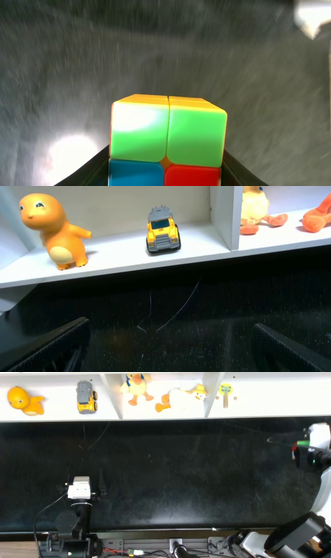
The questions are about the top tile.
**If you measured from the camera, would pixel (297, 35) or pixel (37, 89) be closer?**
pixel (37, 89)

**Compute the depth of the puzzle cube seen at (170, 136) in camera coordinates. Give it in millimeters. A rough figure will do.**
roughly 75 millimeters

**What's the distance from my viewpoint to pixel (259, 24) (millimeters)? A rough figure will do.**
roughly 262 millimeters

**I need to know: is pixel (151, 36) nearer the camera than pixel (193, 118) is?**
no

**What's nearer the camera in this picture, pixel (258, 9) or pixel (173, 164)?**
pixel (173, 164)

**Distance from the puzzle cube seen at (170, 136) to pixel (259, 24) (millimeters)? A rough figure will do.**
roughly 268 millimeters

